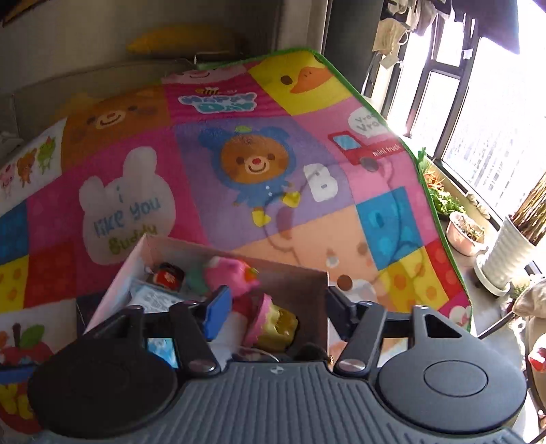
**Less than 100 mm between the lens and the pink pig toy at 232,273?**
no

**What distance separates point 260,118 from the camera?**
approx. 378 mm

**Of point 281,277 and point 140,110, which is a longer way from the camera?**
point 140,110

**Find the difference in distance from the camera, point 399,75 versus point 447,47.**
approx. 887 mm

**Order point 419,35 and point 357,220 by distance to the camera: which is closest?**
point 357,220

